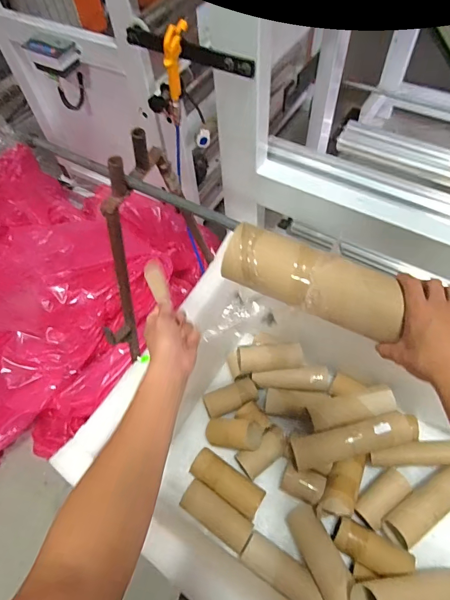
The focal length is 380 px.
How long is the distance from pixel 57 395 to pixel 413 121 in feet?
6.568

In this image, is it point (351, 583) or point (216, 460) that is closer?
point (351, 583)

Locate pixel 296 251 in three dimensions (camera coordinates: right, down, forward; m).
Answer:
(0.088, -0.059, 0.463)

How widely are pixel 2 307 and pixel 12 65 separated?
835mm

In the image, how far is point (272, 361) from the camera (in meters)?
1.192

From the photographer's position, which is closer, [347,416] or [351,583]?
[351,583]

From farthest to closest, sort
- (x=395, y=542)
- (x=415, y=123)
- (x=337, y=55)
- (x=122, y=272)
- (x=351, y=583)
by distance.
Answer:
(x=415, y=123), (x=337, y=55), (x=395, y=542), (x=351, y=583), (x=122, y=272)

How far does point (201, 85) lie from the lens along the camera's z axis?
3.486ft

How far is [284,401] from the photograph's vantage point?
1.126 m

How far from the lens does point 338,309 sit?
1.473 ft

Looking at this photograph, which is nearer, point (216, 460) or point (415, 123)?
point (216, 460)

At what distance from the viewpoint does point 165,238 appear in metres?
1.399

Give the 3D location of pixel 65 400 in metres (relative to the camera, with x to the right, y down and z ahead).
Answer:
(-0.494, 0.310, 1.174)

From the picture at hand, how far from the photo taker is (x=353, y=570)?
36.55 inches

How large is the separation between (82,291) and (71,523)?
3.009ft

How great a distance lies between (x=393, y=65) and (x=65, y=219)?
169.6cm

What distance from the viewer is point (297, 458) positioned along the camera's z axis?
101.5 centimetres

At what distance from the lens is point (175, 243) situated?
4.580 ft

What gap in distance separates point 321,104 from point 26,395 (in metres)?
1.300

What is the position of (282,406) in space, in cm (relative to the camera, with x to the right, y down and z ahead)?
(17.2, 31.9, 113.7)

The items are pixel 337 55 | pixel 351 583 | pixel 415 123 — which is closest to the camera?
pixel 351 583

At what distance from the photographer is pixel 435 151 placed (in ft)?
4.736

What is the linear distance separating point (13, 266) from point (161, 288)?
0.987 metres
